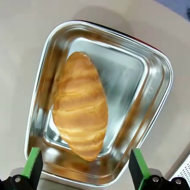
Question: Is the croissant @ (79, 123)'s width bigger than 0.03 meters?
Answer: yes

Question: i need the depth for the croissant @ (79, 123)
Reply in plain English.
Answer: Looking through the camera, the croissant @ (79, 123) is about 0.168 meters away.

